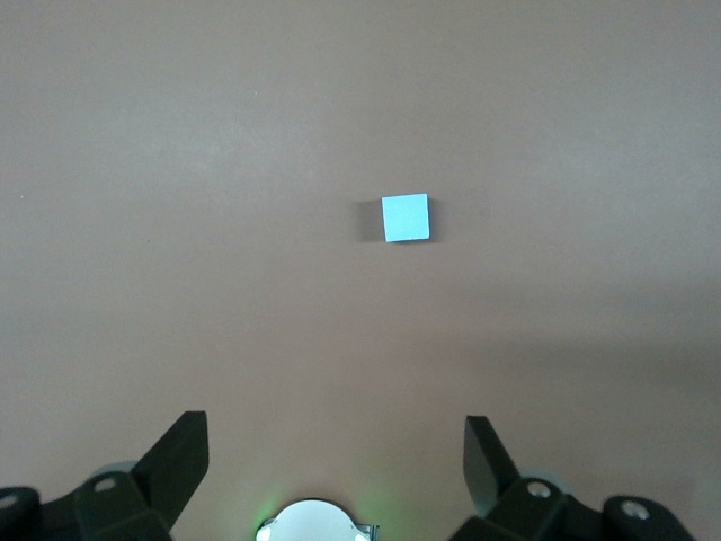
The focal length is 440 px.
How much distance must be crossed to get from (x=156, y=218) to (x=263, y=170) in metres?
0.18

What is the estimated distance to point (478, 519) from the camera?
0.291 ft

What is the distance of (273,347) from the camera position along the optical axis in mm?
677

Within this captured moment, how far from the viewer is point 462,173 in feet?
2.10

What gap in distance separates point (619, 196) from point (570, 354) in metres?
0.25

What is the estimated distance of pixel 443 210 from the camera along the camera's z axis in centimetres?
64.8

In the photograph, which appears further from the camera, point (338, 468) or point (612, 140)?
point (338, 468)

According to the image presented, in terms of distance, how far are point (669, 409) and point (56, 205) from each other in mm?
996

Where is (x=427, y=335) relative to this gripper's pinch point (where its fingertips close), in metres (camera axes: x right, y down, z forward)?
(0.108, 0.030, 0.507)

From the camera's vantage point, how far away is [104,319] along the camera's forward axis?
673 mm

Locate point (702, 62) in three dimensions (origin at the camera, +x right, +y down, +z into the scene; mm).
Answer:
(480, -302, 616)

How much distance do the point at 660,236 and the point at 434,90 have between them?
40.1 centimetres

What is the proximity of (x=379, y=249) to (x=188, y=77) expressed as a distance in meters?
0.37

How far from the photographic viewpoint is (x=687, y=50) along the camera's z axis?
614mm

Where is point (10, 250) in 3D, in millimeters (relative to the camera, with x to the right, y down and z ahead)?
(-539, -38, 661)

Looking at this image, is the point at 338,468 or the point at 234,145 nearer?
the point at 234,145

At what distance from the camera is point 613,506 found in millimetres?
98

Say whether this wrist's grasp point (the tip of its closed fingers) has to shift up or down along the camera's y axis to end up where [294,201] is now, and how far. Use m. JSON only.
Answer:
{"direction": "up", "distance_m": 0.172}

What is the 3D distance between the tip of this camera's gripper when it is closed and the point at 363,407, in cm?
54.4

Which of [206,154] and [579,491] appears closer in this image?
[206,154]

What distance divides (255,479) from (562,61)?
31.16 inches

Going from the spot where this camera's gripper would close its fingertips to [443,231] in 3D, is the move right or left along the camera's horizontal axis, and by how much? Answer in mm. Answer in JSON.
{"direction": "right", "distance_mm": 128}

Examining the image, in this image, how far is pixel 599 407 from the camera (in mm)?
683

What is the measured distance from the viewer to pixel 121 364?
2.239 feet

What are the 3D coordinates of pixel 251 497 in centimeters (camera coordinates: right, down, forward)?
(-18.4, 36.4, 71.0)
